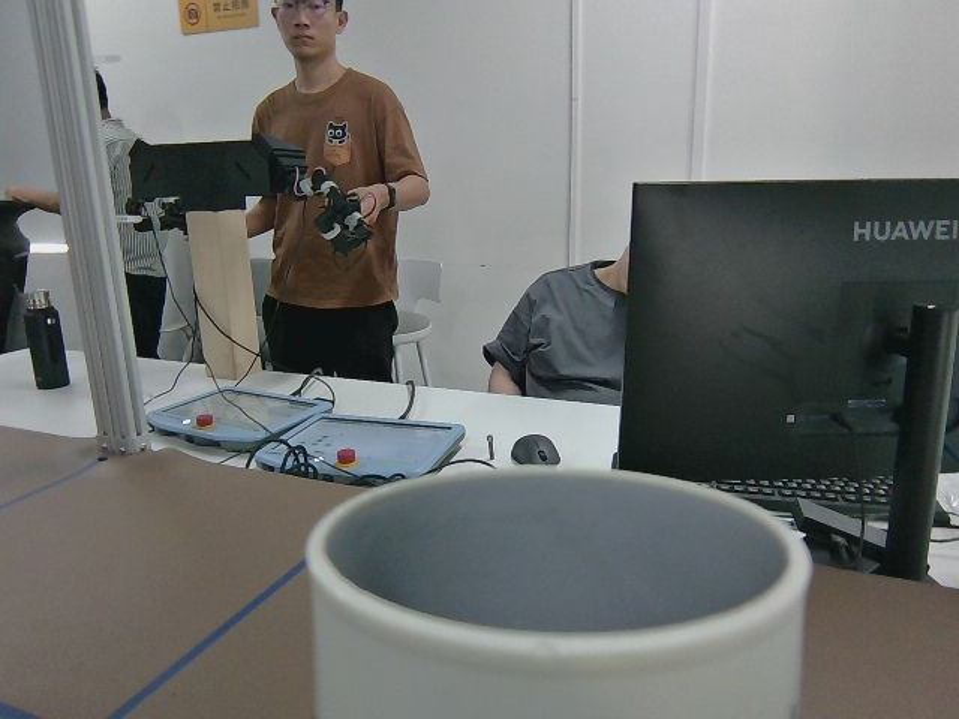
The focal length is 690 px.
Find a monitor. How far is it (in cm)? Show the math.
Location: (778, 345)
Edges: (788, 181), (788, 478)
Size in the image = 478 - 181 = 297 px
Actual size ≈ 31.4 cm
Depth = focal length · actual size / size in the image = 690 · 31.4 / 297 = 72.9 cm
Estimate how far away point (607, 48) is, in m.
2.386
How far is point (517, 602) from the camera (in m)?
0.160
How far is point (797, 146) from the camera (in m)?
2.263
